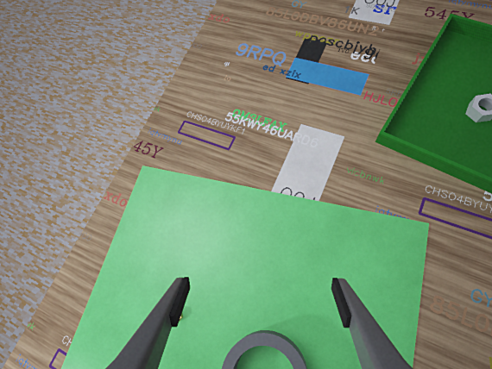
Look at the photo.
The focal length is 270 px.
<question>If the end effector should aim straight at the tray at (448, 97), what in-plane move is needed?
(A) 276 millimeters to the right / 51 millimeters up
(B) 276 millimeters to the right / 51 millimeters down
(C) 276 millimeters to the left / 51 millimeters up
(D) 276 millimeters to the left / 51 millimeters down</question>
<answer>(A)</answer>
<question>Estimate the sideways and vertical offset of the point at (97, 284) from the gripper's line of sight.
(A) 243 millimeters to the left / 199 millimeters down
(B) 243 millimeters to the right / 199 millimeters up
(C) 243 millimeters to the right / 199 millimeters down
(D) 243 millimeters to the left / 199 millimeters up</question>
<answer>(A)</answer>
<question>Is the gap between the fingertips and the point at (490, 217) smaller than 900 millimeters?
(A) Yes
(B) No</question>
<answer>(A)</answer>
<question>Relative to my fingertips, how far to the side is the point at (446, 223)?
(A) 242 millimeters to the left
(B) 242 millimeters to the right</question>
<answer>(B)</answer>
<question>tcp to the point at (97, 284) along the approach axis, how far
(A) 226 millimeters
(B) 417 millimeters</question>
<answer>(A)</answer>
